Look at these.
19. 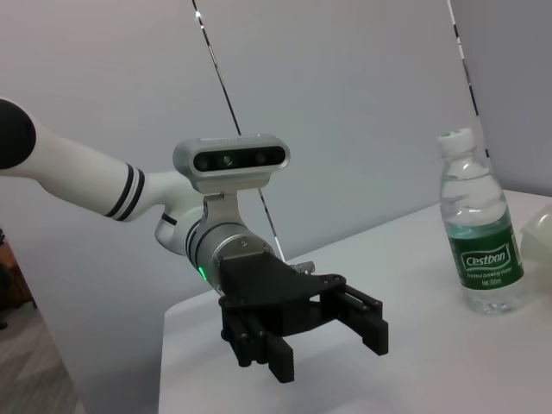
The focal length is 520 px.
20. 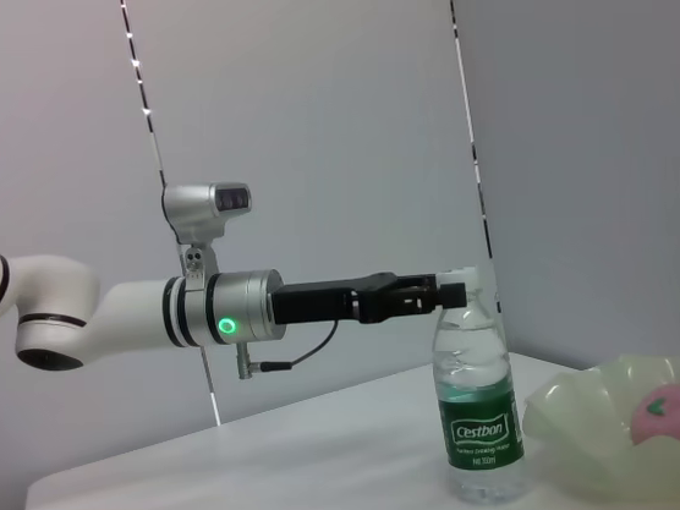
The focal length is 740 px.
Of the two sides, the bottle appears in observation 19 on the right.
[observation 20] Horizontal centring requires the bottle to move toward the left.
